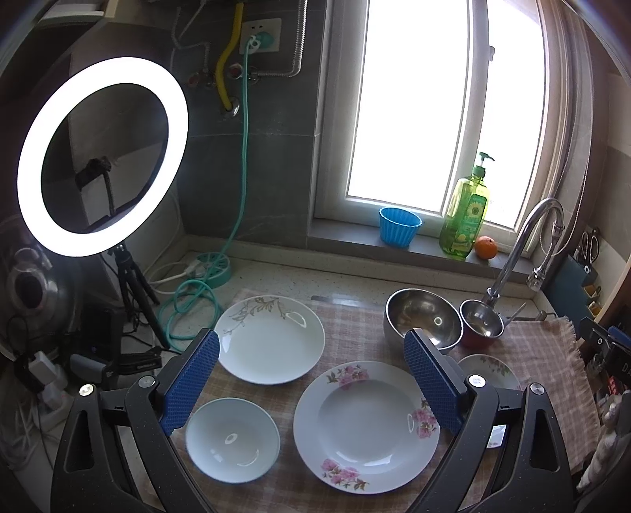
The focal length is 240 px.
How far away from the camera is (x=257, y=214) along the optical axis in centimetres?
56.8

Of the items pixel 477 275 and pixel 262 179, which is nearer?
pixel 262 179

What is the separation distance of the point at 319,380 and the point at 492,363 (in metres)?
0.319

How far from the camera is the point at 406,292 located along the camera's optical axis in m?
0.419

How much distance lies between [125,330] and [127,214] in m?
0.264

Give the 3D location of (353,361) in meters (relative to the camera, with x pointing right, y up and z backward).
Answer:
(0.068, -0.161, -0.370)

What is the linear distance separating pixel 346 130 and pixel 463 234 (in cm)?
39.5

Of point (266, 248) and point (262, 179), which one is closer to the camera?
point (262, 179)

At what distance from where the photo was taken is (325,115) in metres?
0.512

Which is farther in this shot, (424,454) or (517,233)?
(517,233)

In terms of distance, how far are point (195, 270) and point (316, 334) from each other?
0.994 feet

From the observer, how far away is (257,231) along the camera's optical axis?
0.595m

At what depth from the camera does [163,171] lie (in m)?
0.291

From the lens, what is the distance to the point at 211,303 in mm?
490

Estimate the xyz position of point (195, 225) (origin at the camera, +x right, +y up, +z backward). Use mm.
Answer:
(-320, 102, -612)

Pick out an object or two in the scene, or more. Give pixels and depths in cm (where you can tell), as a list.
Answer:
- large flowered plate (367, 425): 27.1 cm
- small pale bowl (232, 439): 23.1 cm
- ring light (102, 158)
- leaf plate (270, 339): 39.4 cm

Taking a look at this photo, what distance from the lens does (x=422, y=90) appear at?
0.459 m

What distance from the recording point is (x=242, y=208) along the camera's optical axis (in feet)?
1.517
